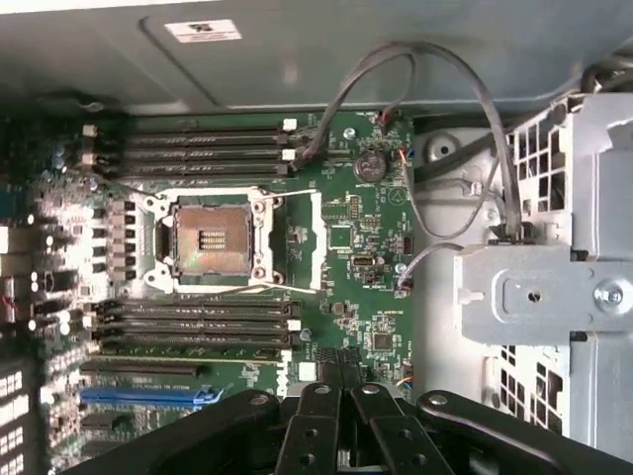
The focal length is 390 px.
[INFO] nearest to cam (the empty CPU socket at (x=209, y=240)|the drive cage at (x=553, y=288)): the drive cage
